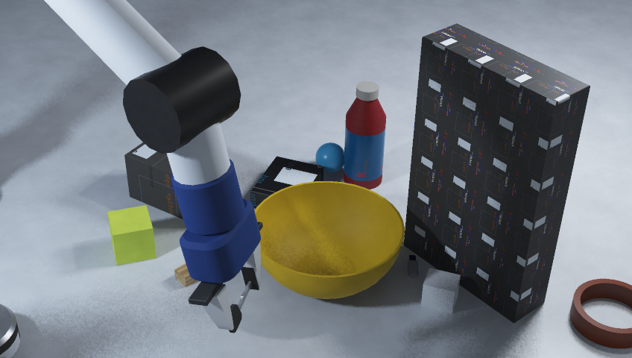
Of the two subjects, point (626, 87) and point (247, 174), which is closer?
point (247, 174)

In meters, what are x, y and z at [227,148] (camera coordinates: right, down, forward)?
(-0.131, -0.046, 1.355)

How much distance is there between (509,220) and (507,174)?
56 millimetres

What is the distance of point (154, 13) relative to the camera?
1731 millimetres

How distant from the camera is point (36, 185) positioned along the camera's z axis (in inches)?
50.03

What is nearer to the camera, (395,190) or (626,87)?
(395,190)

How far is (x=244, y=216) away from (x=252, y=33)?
877mm

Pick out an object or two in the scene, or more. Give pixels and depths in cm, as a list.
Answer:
- key (237, 308): 88.6 cm
- block (132, 235): 111.5 cm

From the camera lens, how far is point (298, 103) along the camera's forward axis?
4.803 feet

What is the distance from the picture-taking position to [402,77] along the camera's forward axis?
1539 mm

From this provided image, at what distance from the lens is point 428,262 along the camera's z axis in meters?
1.144

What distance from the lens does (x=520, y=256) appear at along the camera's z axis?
100.9cm

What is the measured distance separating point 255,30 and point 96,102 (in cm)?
35.6

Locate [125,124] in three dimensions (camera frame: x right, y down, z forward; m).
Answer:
(-0.292, -0.083, 1.403)

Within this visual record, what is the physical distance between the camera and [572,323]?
1.062 m

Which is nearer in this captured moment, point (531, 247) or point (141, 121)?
point (141, 121)

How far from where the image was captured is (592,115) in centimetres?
144.6

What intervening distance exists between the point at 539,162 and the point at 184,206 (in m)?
0.370
